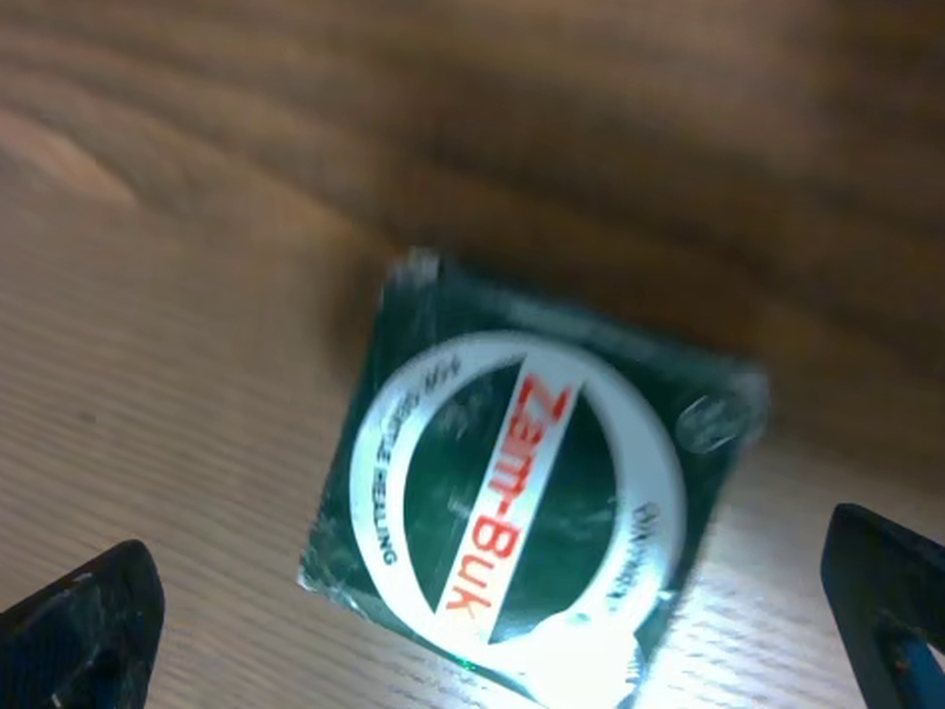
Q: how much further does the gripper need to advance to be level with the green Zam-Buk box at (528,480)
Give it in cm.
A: 1.4 centimetres or so.
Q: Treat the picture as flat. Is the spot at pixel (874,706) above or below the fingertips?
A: In the picture, the spot at pixel (874,706) is below the fingertips.
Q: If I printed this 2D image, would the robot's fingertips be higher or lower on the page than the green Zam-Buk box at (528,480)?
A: The robot's fingertips are lower in the 2D image.
